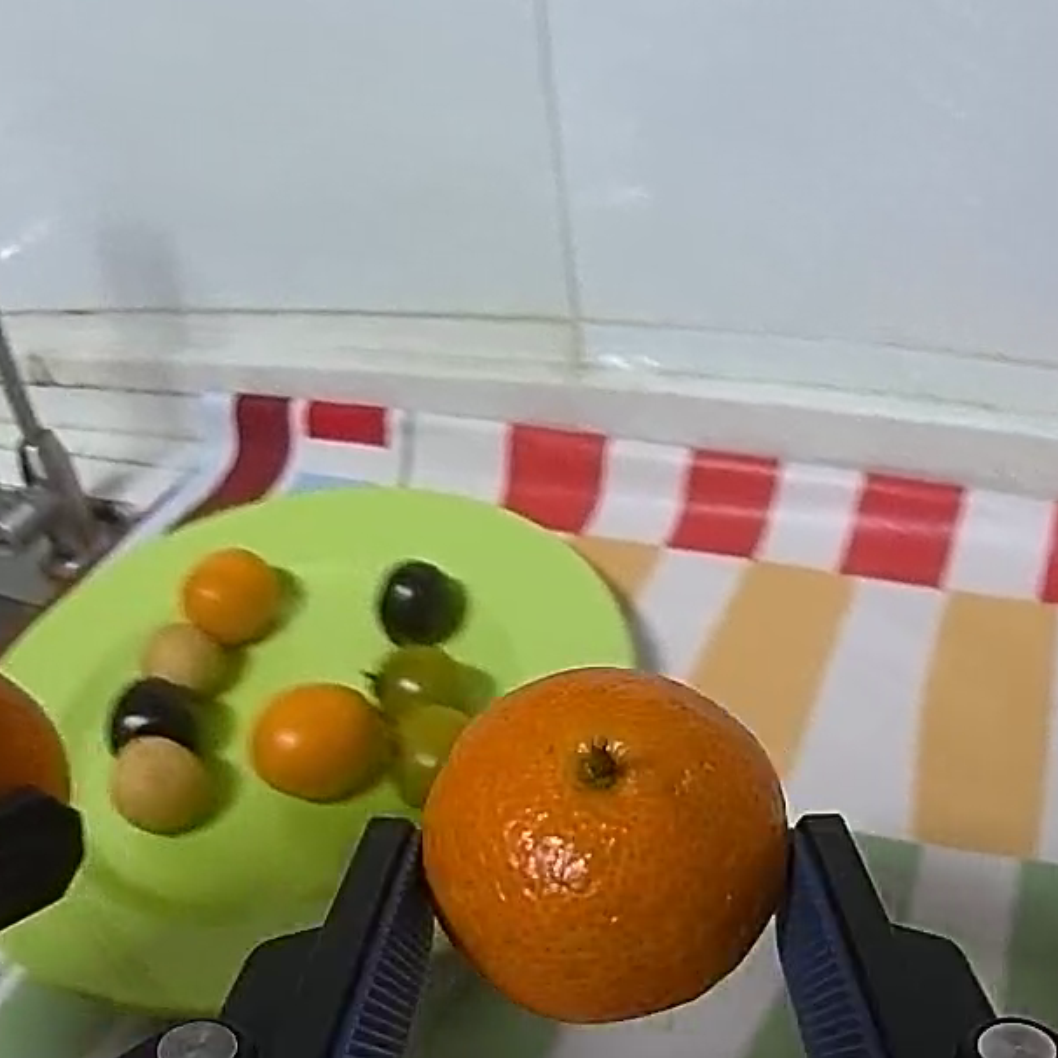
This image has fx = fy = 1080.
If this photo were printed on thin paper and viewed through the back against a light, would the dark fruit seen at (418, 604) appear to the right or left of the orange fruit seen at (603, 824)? right
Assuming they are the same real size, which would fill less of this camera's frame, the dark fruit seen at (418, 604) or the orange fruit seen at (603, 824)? the dark fruit
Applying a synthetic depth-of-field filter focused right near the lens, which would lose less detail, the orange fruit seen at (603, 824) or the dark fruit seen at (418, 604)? the orange fruit
